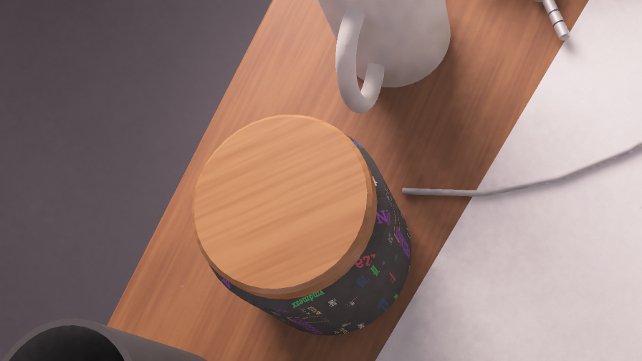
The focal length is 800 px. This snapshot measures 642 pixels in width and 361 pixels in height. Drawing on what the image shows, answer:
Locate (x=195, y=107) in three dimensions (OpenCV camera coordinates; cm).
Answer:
(-19.3, -11.3, 122.4)

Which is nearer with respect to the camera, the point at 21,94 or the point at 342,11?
the point at 342,11

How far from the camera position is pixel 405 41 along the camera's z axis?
1.368ft

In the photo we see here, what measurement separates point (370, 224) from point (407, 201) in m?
0.106

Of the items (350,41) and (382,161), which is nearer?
(350,41)

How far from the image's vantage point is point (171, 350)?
1.282ft

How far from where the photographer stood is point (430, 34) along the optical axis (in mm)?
427

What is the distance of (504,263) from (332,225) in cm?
12.4

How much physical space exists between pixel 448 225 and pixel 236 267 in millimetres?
139

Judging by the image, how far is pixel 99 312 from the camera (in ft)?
3.775

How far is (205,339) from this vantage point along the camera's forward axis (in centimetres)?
44.2

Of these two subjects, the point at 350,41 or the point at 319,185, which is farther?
the point at 350,41

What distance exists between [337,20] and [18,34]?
1096mm

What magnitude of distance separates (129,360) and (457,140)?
0.216 metres

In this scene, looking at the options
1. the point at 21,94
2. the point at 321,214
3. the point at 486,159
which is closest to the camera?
the point at 321,214

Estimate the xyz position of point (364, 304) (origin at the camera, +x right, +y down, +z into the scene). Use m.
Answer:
(0.021, 0.060, 0.381)

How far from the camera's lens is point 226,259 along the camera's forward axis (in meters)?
0.342

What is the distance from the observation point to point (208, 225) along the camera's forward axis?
1.145ft

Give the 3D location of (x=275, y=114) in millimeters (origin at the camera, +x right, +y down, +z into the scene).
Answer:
(-27, -40, 477)

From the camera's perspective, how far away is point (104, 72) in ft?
4.220

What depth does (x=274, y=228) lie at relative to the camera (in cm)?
34.1

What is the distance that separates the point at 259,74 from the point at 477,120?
0.136m

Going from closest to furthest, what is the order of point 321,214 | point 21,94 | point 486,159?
point 321,214 → point 486,159 → point 21,94
